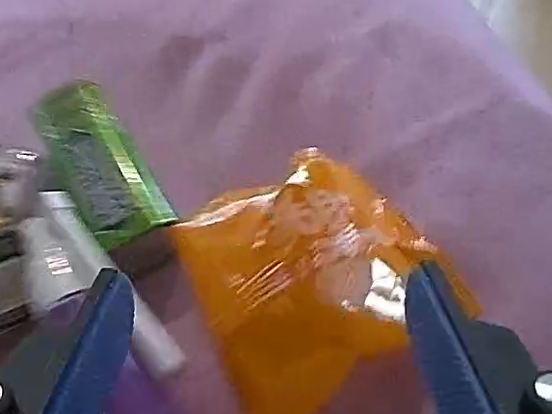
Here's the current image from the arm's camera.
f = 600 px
Ignore everything else; how wide is the green packet? Answer in a sentence. -> To fit around the green packet, the fingers should spread 27 millimetres.
Pick the nearer of the crumpled orange bag and the green packet. Answer in a sentence. -> Of the green packet and the crumpled orange bag, the one nearer the lens is the crumpled orange bag.
